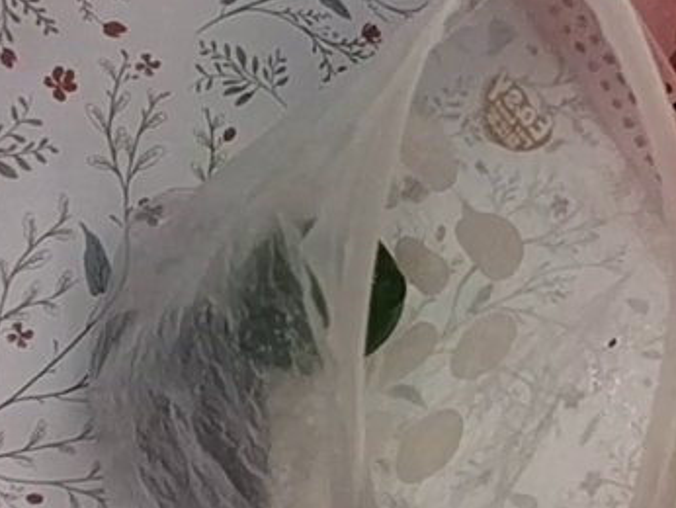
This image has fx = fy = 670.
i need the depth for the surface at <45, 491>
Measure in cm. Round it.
Approximately 29 centimeters
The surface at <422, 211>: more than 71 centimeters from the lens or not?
No
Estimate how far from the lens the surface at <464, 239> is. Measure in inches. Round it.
Approximately 15 inches
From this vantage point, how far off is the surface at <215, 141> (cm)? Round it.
Approximately 33 centimeters
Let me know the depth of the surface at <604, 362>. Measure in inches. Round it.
Approximately 16 inches
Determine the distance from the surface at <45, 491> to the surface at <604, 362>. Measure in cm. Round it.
Approximately 34 centimeters
